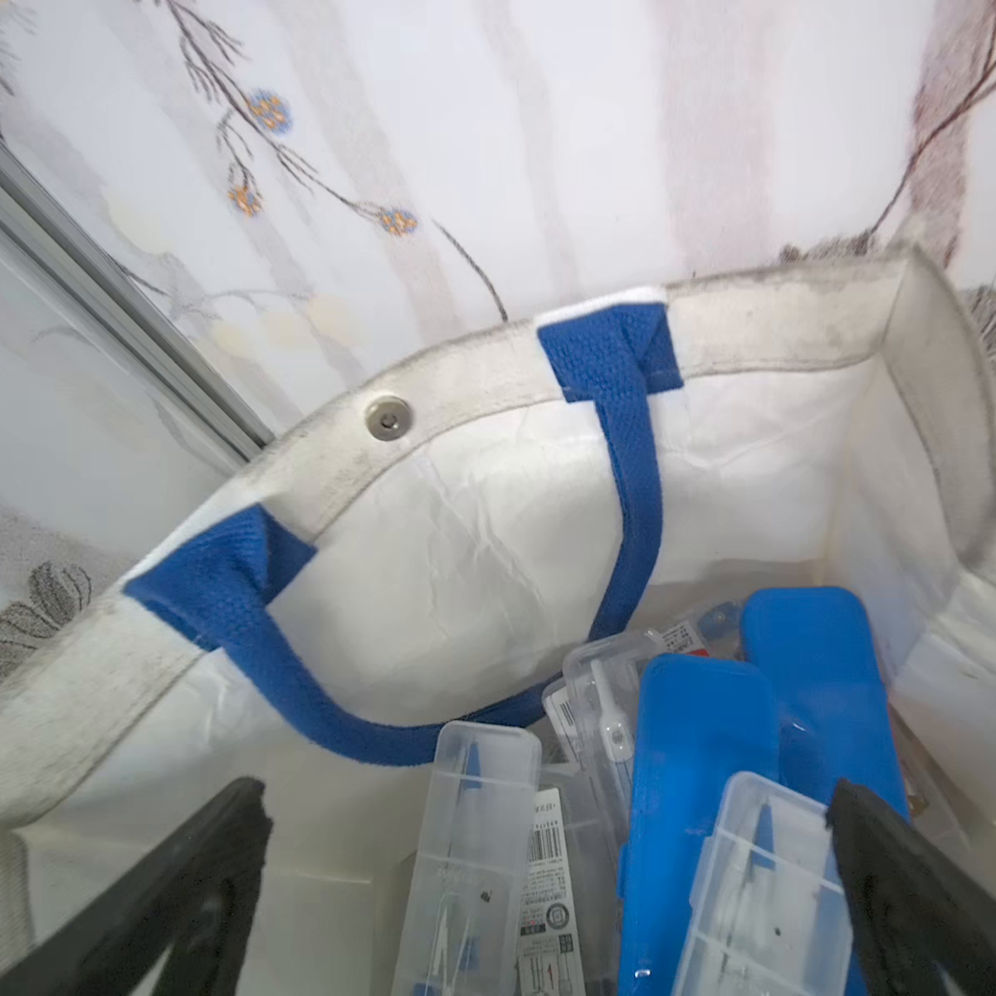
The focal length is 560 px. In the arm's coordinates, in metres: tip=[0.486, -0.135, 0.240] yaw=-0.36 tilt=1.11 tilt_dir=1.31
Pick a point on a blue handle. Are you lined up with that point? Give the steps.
Blue handle: pixel (633, 519)
Going straight down, the gripper lands at: (615, 869)
Offset right in the image ≈ 0.019 m
Offset up in the image ≈ 0.108 m
Image right, in the arm's axes = (cos(yaw), sin(yaw)) = (cos(-0.36), sin(-0.36)) = (0.936, -0.352)
Image up, in the arm's axes = (-sin(yaw), cos(yaw)) = (0.352, 0.936)
Move = offset right × image right + offset up × image up = 0.019 × (0.936, -0.352) + 0.108 × (0.352, 0.936) = (0.056, 0.094) m
Target = tip + move = (0.486, -0.135) + (0.056, 0.094) = (0.542, -0.041) m
Distance to move = √(0.056² + 0.094²) = 0.109 m
Lined up (within 0.02 m)? 0.109 ≥ 0.02, so no
